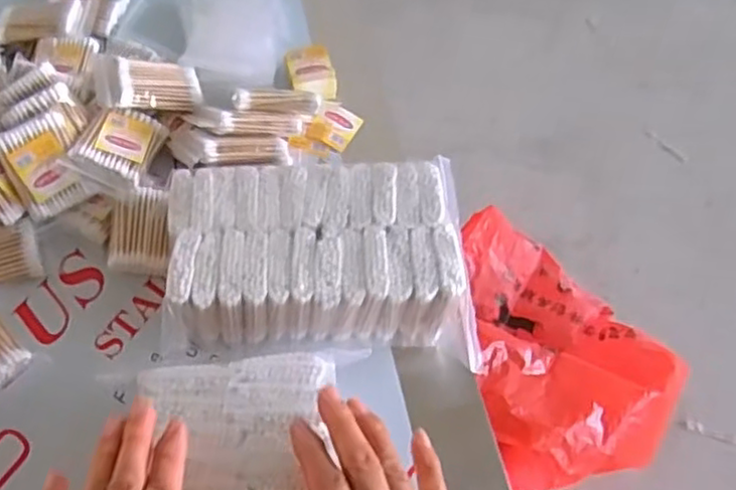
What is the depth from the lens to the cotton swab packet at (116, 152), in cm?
57.1
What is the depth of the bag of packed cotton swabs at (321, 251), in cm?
51.2
